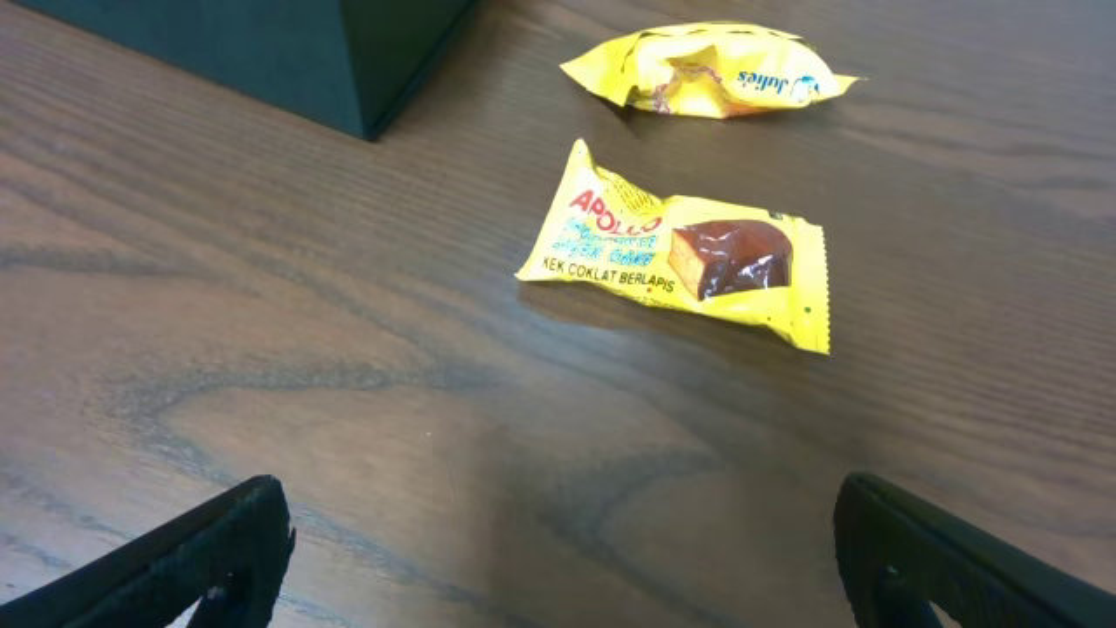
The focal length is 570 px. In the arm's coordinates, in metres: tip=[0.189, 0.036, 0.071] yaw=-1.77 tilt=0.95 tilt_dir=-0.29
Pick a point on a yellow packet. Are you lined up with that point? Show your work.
Yellow packet: pixel (722, 260)
Spot straight below the gripper: (515, 565)
Gap right in the picture ≈ 0.065 m
Gap up in the picture ≈ 0.096 m
Picture right, in the arm's axes = (cos(yaw), sin(yaw)) = (cos(-1.77), sin(-1.77)) = (-0.198, -0.980)
Picture up, in the arm's axes = (-sin(yaw), cos(yaw)) = (0.980, -0.198)
Move = gap right × picture right + gap up × picture up = 0.065 × (-0.198, -0.980) + 0.096 × (0.980, -0.198) = (0.081, -0.083) m
New position = tip + move = (0.189, 0.036) + (0.081, -0.083) = (0.270, -0.047) m
Length of the move = √(0.081² + (-0.083)²) = 0.116 m
Lined up (within 0.02 m)? 0.116 ≥ 0.02, so no
